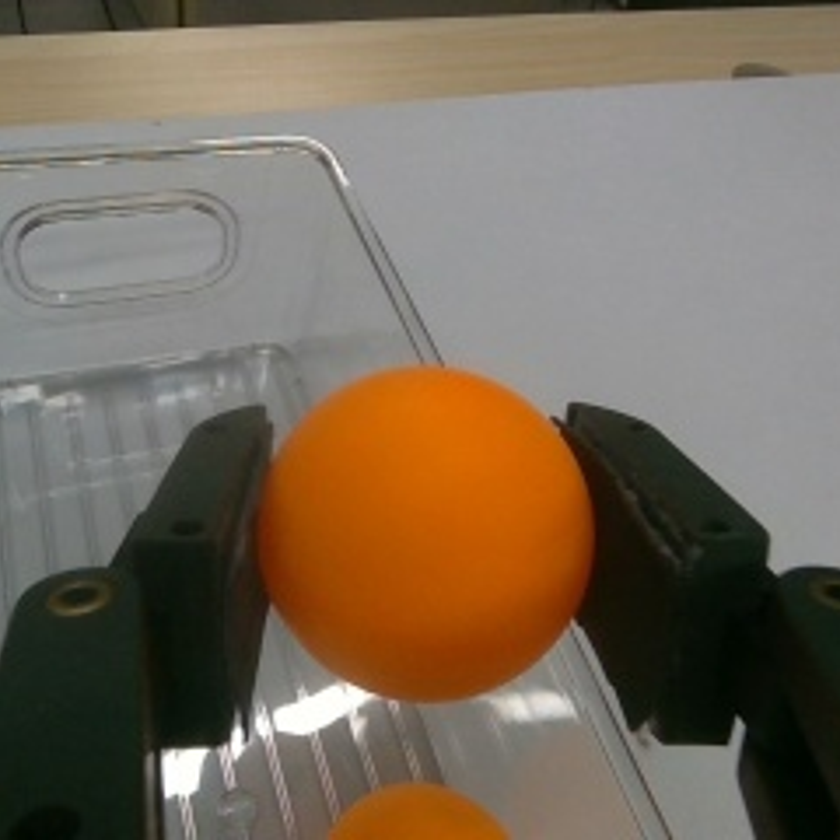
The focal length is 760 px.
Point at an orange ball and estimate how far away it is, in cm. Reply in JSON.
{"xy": [428, 533], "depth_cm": 6.8}
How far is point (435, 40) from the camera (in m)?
0.41
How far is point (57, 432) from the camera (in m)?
0.21
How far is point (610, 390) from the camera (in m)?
0.25
